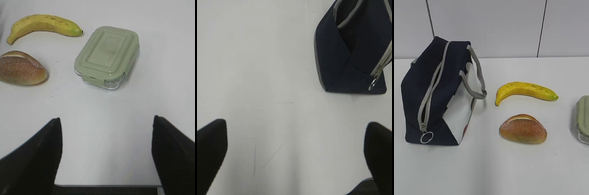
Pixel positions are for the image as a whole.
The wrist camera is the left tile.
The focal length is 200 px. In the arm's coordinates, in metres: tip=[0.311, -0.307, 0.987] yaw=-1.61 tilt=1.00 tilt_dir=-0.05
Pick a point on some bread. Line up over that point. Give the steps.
Bread: at (17, 68)
Going straight down, the gripper lands at: (103, 186)
Offset right in the image ≈ -0.166 m
Offset up in the image ≈ 0.208 m
Image right, in the arm's axes = (cos(yaw), sin(yaw)) = (cos(-1.61), sin(-1.61)) = (-0.039, -0.999)
Image up, in the arm's axes = (-sin(yaw), cos(yaw)) = (0.999, -0.039)
Move = offset right · image right + offset up · image up = -0.166 · (-0.039, -0.999) + 0.208 · (0.999, -0.039) = (0.214, 0.158) m
Target = tip + move = (0.311, -0.307) + (0.214, 0.158) = (0.525, -0.149) m
Distance to move = √(0.214² + 0.158²) = 0.266 m
Lined up already (within 0.02 m)? 0.266 ≥ 0.02, so no
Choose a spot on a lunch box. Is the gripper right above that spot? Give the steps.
Lunch box: at (107, 56)
Going straight down, the gripper lands at: (103, 186)
Offset right in the image ≈ 0.009 m
Offset up in the image ≈ 0.221 m
Image right, in the arm's axes = (cos(yaw), sin(yaw)) = (cos(-1.61), sin(-1.61)) = (-0.039, -0.999)
Image up, in the arm's axes = (-sin(yaw), cos(yaw)) = (0.999, -0.039)
Move = offset right · image right + offset up · image up = 0.009 · (-0.039, -0.999) + 0.221 · (0.999, -0.039) = (0.220, -0.018) m
Target = tip + move = (0.311, -0.307) + (0.220, -0.018) = (0.531, -0.325) m
Distance to move = √(0.220² + (-0.018)²) = 0.221 m
Lined up (within 0.02 m)? 0.221 ≥ 0.02, so no
